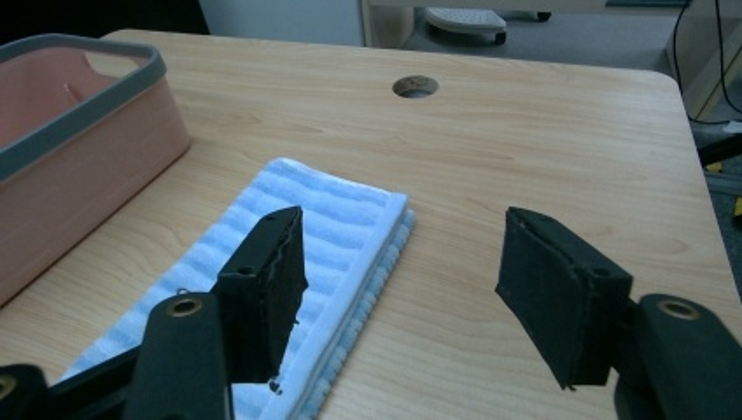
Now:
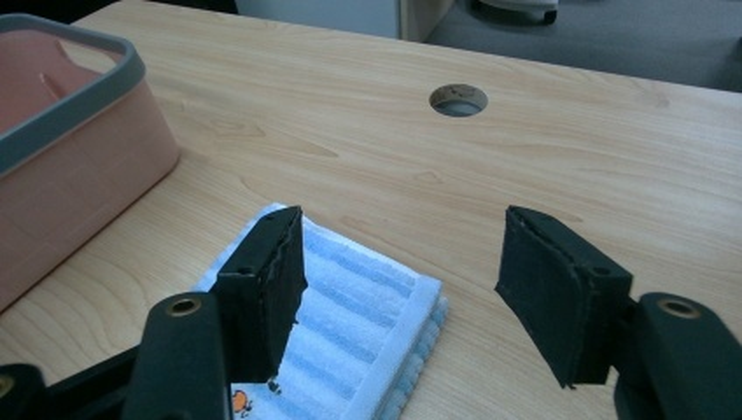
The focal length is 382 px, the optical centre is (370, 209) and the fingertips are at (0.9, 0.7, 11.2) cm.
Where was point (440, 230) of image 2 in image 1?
[406, 173]
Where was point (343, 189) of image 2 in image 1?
[328, 153]
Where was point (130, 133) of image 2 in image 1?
[154, 117]
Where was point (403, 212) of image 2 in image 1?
[376, 164]
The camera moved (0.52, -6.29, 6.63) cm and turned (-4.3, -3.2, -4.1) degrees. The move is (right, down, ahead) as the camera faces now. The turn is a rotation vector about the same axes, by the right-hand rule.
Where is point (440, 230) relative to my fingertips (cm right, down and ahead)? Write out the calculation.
Match in image 1: (406, 173)
Lens distortion: small
Without the rotation = (406, 173) rotated by (4.3, 3.2, 4.1) degrees = (432, 147)
Shift in y = 147 - 230 = -83 px
Pixels from centre = 147 - 209 = -62 px
Depth = (focal length * move down - pixels from centre * move ahead) / shift = (382 * (-6.29) - (-62) * 6.63) / (-83) = (-2402.78 - (-411.06)) / (-83) = -1991.72 / (-83) = 24.0 cm
Right of the camera = (x - centre x) * depth / focal length = (440 - 370) * 24.0 / 382 = 4.4 cm
Down from the camera = (y - centre y) * depth / focal length = (230 - 209) * 24.0 / 382 = 1.3 cm
From the fingertips = (right, down, depth) - fingertips = (4.4, 1.3, 24.0) - (0.9, 0.7, 11.2) = (3.5, 0.6, 12.8) cm
Would the fingertips close on that exact spot? no
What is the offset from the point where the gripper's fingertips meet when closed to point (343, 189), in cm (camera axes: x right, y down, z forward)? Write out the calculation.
Match in image 1: (328, 153)
Lens distortion: small
Without the rotation = (328, 153) rotated by (4.3, 3.2, 4.1) degrees = (354, 122)
Shift in y = 122 - 189 = -67 px
Pixels from centre = 122 - 209 = -87 px
Depth = (focal length * move down - pixels from centre * move ahead) / shift = (382 * (-6.29) - (-87) * 6.63) / (-67) = (-2402.78 - (-576.81)) / (-67) = -1825.97 / (-67) = 27.3 cm
Right of the camera = (x - centre x) * depth / focal length = (343 - 370) * 27.3 / 382 = -1.9 cm
Down from the camera = (y - centre y) * depth / focal length = (189 - 209) * 27.3 / 382 = -1.4 cm
From the fingertips = (right, down, depth) - fingertips = (-1.9, -1.4, 27.3) - (0.9, 0.7, 11.2) = (-2.8, -2.1, 16.1) cm
Would the fingertips close on that exact spot? no
